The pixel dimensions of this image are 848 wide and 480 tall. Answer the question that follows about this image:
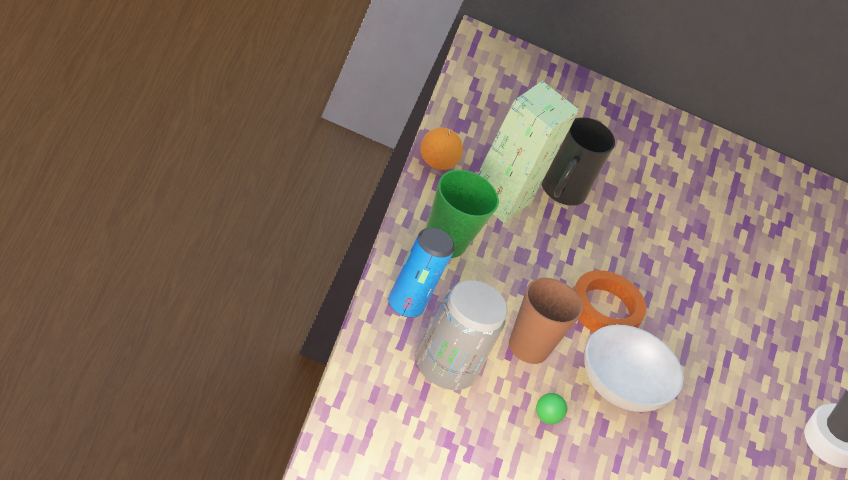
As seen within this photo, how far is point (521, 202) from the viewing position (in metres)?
4.304

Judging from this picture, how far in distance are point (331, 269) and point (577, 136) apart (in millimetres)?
1050

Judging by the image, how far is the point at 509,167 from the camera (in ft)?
13.938

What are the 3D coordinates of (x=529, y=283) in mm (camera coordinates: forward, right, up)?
(4082, 145, -60)

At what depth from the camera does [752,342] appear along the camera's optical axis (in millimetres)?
4306

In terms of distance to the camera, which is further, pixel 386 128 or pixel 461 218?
pixel 386 128

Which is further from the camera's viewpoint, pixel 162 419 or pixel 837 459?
pixel 162 419

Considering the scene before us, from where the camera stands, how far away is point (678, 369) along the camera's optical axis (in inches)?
163.32

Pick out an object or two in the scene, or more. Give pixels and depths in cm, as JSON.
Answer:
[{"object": "bowl", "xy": [632, 368], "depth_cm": 417.7}, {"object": "cup", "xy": [462, 207], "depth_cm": 423.1}]

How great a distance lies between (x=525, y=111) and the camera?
13.731ft

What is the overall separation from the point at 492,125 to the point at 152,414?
881 millimetres

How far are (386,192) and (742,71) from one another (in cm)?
66.2

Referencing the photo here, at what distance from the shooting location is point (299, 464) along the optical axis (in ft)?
12.643

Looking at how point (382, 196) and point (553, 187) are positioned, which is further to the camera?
point (382, 196)

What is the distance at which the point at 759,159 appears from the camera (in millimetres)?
4599

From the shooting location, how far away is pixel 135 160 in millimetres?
5348

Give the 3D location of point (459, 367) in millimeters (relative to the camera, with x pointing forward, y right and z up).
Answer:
(3996, 48, -171)

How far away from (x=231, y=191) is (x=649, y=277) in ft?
4.119
